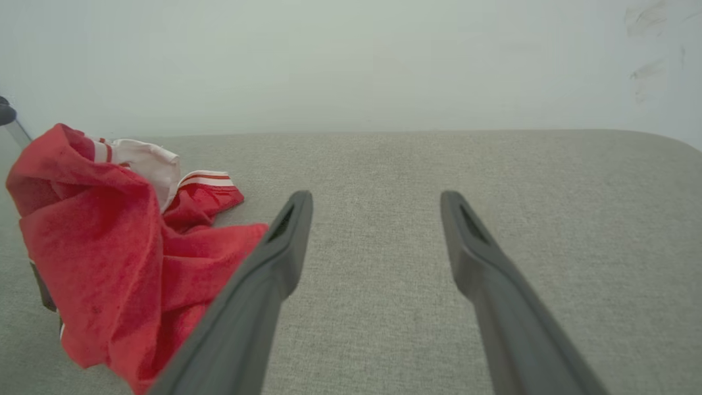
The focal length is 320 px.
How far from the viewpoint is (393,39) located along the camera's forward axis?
21.04 inches

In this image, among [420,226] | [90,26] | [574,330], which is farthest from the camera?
[90,26]

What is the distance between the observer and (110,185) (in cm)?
20.0

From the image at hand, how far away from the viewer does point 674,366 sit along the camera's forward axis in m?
0.17

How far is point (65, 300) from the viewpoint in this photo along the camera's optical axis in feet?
0.65

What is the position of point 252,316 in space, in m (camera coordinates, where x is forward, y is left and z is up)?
(0.069, 0.021, -0.025)

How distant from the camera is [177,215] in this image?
29.0cm

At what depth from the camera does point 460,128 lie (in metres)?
0.61

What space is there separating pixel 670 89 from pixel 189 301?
757mm

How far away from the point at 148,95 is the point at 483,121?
2.295 feet

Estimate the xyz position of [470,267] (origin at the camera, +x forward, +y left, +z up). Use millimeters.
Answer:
(80, -30, -18)

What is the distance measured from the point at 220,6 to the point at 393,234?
0.53 m

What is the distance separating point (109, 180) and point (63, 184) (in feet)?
0.09

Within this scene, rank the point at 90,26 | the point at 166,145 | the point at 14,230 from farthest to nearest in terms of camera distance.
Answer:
the point at 90,26, the point at 166,145, the point at 14,230

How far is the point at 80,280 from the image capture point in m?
0.20

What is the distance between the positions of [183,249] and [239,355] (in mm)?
201

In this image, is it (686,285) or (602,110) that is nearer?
(686,285)

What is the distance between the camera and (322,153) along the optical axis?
0.41 metres

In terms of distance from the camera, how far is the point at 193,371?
0.06 metres

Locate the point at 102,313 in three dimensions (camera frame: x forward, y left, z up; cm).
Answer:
(19.4, 14.6, -6.8)

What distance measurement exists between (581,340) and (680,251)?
0.13m

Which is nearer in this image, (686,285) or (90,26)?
(686,285)

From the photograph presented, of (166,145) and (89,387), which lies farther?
(166,145)
